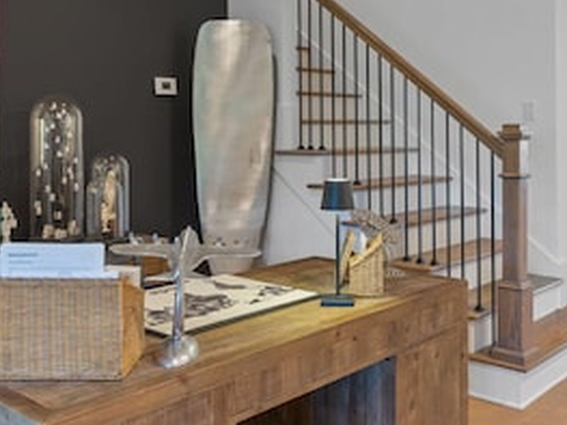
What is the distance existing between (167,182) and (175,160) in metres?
0.13

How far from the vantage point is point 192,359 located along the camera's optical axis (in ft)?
5.45

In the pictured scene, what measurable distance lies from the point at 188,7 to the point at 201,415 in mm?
3029

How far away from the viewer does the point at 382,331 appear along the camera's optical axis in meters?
2.11

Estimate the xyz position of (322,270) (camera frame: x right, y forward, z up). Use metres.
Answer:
(0.13, 2.57, -0.19)

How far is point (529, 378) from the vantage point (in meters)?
3.47

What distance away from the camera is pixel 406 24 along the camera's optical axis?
4872 millimetres

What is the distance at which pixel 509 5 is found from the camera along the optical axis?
434cm

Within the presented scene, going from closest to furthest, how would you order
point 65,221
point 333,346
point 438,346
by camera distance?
point 333,346
point 438,346
point 65,221

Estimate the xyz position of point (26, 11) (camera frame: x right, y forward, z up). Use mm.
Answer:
(-1194, 3487, 940)

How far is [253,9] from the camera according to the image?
4.28 m

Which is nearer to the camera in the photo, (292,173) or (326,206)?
(326,206)

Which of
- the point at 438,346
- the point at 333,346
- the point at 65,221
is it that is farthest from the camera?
the point at 65,221

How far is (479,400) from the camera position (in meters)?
3.57

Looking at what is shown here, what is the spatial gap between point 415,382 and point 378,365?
0.13 m

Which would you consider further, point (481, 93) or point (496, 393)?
point (481, 93)

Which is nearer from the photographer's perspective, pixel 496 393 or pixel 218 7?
pixel 496 393

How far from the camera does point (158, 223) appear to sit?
4.17 m

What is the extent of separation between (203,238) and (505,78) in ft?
6.63

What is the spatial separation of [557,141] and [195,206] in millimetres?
2109

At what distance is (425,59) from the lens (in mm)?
4808

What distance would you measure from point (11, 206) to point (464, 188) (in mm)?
2663

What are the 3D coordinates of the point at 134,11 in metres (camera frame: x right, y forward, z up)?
(-0.78, 3.93, 1.06)
